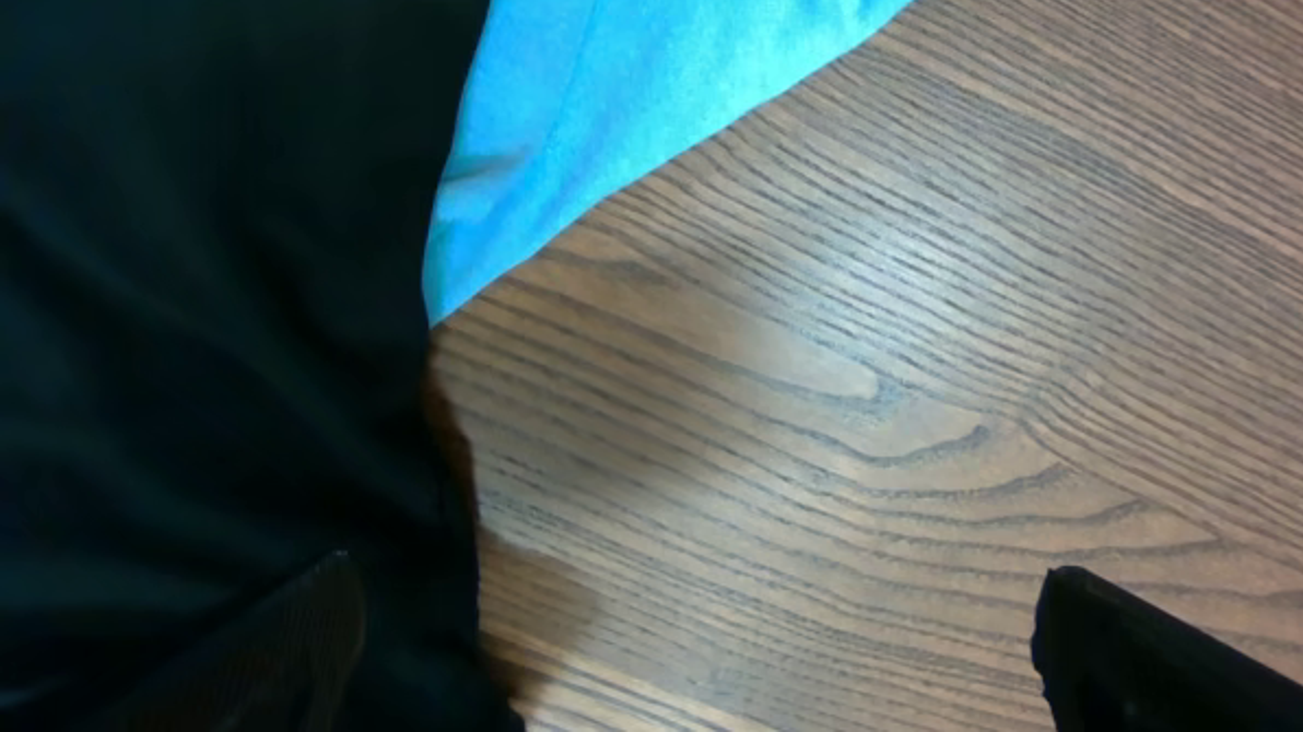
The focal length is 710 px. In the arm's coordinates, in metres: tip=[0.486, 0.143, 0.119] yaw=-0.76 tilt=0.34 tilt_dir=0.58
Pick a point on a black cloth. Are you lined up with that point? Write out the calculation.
Black cloth: at (235, 75)
Where the gripper would land: (667, 398)
Gap right in the image ≈ -0.113 m
Gap up in the image ≈ 0.088 m
Image right, in the arm's axes = (cos(yaw), sin(yaw)) = (cos(-0.76), sin(-0.76)) = (0.725, -0.689)
Image up, in the arm's axes = (-sin(yaw), cos(yaw)) = (0.689, 0.725)
Move = gap right · image right + gap up · image up = -0.113 · (0.725, -0.689) + 0.088 · (0.689, 0.725) = (-0.021, 0.142) m
Goal = tip + move = (0.486, 0.143) + (-0.021, 0.142) = (0.465, 0.285) m
Distance to move = √((-0.021)² + 0.142²) = 0.144 m
Lined up (within 0.02 m)? 0.144 ≥ 0.02, so no
